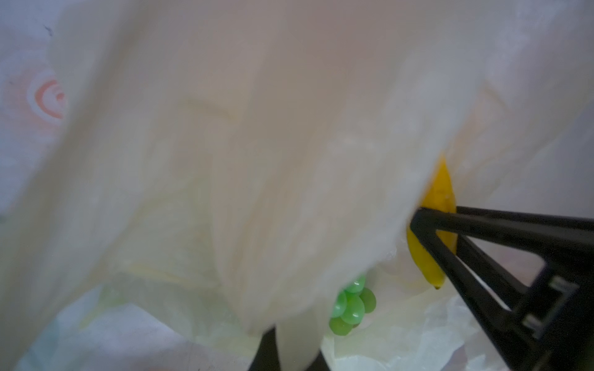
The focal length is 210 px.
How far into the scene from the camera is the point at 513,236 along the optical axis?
0.303 ft

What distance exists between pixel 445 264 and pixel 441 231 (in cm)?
2.1

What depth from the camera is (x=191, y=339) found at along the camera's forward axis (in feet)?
0.464

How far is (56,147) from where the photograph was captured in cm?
13.1

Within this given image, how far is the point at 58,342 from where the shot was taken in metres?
0.121

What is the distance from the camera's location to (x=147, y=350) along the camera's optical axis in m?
0.134

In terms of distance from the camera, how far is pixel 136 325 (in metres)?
0.135

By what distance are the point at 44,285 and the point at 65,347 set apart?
3.7 centimetres

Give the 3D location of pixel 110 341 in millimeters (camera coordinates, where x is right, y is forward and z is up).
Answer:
(-113, 131, -95)

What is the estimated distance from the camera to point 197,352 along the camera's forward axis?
0.141 metres

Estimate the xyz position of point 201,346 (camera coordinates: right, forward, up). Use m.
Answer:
(-0.060, 0.142, -0.107)

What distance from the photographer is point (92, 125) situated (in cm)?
13.9

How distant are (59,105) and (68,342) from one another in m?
0.130

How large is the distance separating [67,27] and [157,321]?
7.19 inches

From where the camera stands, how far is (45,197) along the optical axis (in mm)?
127

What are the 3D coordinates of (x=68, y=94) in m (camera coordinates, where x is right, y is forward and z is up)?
(-0.141, 0.132, 0.050)
